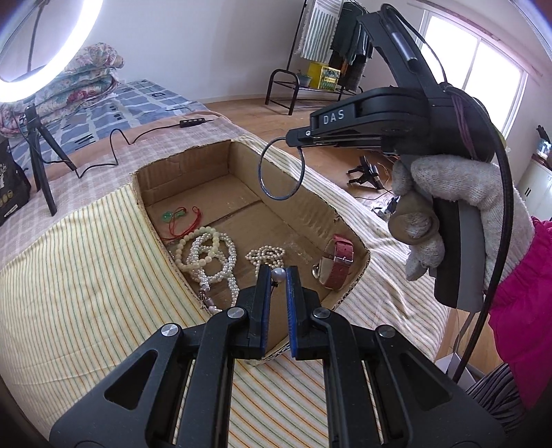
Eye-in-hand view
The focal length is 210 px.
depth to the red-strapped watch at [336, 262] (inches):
7.6
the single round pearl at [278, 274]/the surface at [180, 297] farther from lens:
surface at [180, 297]
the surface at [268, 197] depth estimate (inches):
11.9
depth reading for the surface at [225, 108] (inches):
60.8
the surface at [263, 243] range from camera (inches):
10.2
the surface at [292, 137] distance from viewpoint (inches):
7.7
